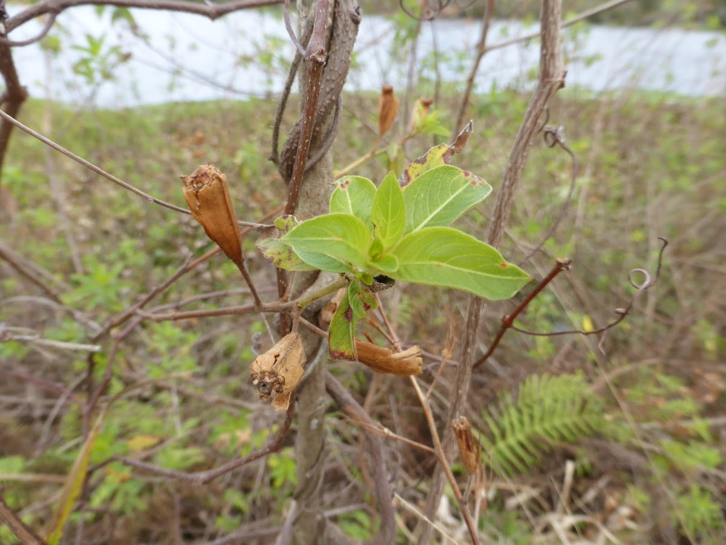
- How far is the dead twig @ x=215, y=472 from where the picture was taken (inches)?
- 6.3 in
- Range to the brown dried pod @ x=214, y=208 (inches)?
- 4.2 in
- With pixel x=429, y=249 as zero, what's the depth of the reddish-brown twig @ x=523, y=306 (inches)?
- 2.1 in
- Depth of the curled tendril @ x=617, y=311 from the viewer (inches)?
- 6.0 in
